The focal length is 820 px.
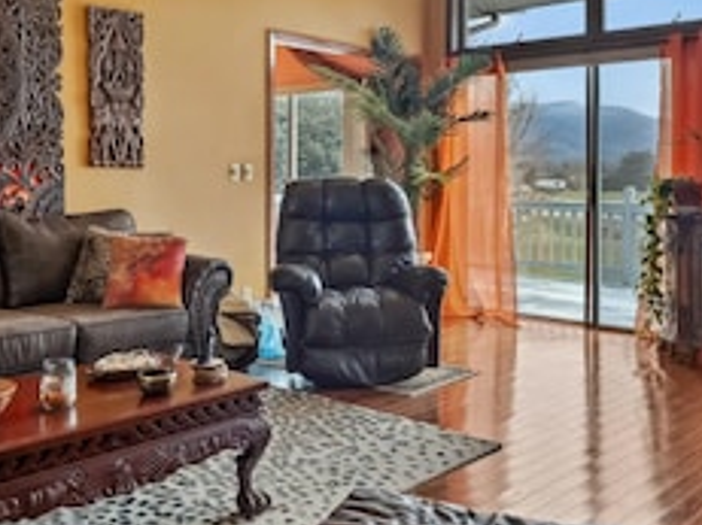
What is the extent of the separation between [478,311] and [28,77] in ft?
12.4

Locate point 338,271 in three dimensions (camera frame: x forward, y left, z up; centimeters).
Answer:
(478, 6, -3)

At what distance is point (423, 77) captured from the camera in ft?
21.9

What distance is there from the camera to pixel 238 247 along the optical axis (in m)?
5.58

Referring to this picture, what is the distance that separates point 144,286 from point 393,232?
1500 millimetres

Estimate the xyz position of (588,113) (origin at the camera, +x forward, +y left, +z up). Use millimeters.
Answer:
(6040, -1793, 1141)

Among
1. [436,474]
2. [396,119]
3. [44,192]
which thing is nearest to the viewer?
[436,474]

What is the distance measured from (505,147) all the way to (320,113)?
1.58 metres

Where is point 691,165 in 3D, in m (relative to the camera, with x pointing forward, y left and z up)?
(5.36, -2.28, 0.67)

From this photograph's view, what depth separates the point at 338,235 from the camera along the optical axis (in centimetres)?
483

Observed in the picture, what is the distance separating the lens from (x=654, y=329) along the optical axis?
5456 millimetres

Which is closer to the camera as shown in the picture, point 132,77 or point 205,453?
point 205,453

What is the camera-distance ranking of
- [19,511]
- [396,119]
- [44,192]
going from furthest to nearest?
[396,119], [44,192], [19,511]

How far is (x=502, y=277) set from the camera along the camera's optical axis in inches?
253

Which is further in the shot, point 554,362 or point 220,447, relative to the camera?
point 554,362

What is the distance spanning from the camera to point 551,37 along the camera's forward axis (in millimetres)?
6120

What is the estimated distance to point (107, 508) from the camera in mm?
2952

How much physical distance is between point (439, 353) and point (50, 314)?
7.30 feet

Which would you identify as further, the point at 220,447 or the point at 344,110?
the point at 344,110

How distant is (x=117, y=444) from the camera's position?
99.2 inches

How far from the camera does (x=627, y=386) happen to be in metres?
4.48

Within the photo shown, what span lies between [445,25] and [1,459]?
5394mm

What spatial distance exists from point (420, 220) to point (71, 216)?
3079 mm
